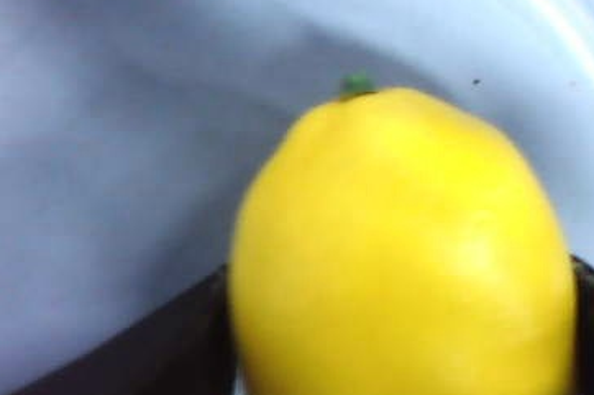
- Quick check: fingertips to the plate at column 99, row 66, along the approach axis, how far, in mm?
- That'd be 43 millimetres.
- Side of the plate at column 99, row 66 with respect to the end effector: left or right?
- Confirmed: left.
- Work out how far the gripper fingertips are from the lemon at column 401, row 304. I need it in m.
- 0.03 metres in a straight line.
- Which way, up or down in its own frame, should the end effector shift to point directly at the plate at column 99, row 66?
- You'd move up.
